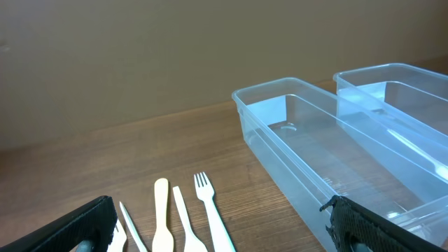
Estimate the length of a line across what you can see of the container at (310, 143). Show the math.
Physical span ≈ 15.9 cm
Edge pixels: (296, 211), (382, 121)
Span in the image = √((382 - 296)² + (211 - 121)²) = 124 px
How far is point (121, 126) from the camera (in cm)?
60.9
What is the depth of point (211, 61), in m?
0.574
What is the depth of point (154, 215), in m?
0.324
